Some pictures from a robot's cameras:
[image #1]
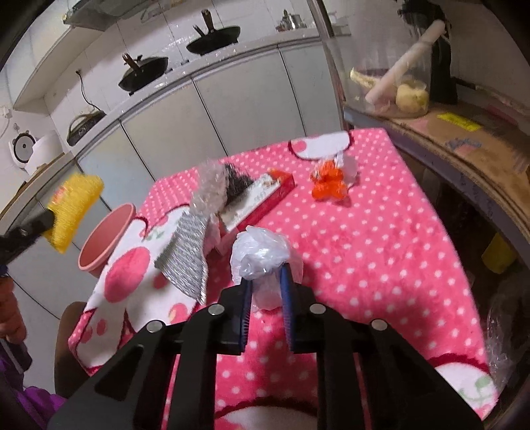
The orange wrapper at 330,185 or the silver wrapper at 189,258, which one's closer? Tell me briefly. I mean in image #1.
The silver wrapper is closer.
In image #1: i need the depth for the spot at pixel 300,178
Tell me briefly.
Looks like 0.291 metres.
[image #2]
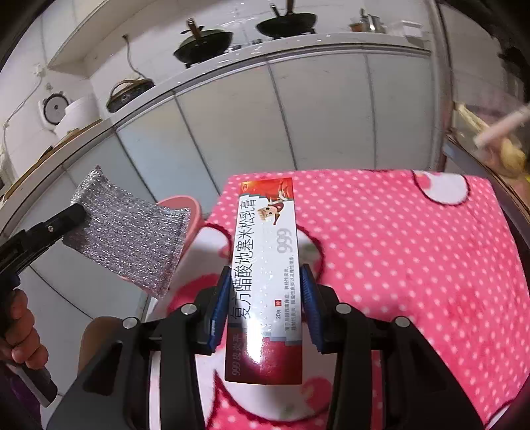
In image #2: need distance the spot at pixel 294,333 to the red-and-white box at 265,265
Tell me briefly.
roughly 0.041 metres
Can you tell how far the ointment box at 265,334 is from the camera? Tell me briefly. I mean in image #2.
0.088 metres from the camera.
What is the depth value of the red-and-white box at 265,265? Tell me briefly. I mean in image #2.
0.110 metres.
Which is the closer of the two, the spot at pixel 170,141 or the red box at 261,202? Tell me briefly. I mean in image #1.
The red box at 261,202 is the nearer one.
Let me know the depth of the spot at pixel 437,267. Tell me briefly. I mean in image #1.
0.127 metres.
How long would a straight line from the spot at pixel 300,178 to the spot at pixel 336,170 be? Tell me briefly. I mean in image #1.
~0.081 metres
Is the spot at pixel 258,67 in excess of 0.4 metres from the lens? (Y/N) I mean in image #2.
Y
